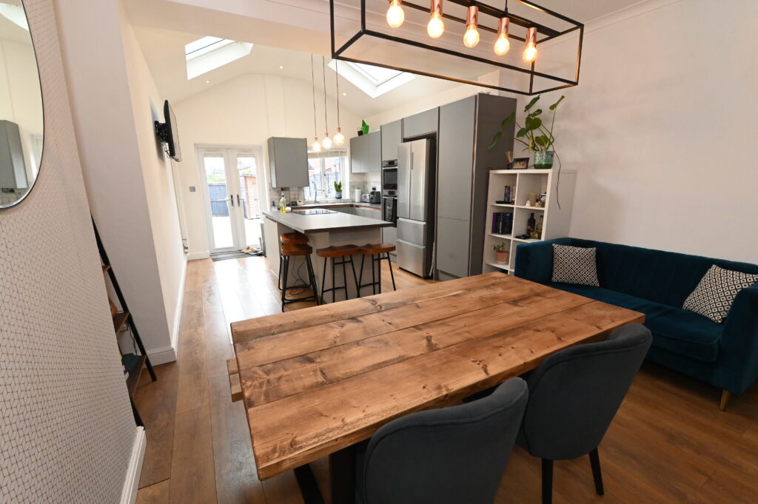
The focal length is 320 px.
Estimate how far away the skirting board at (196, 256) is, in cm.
574.3
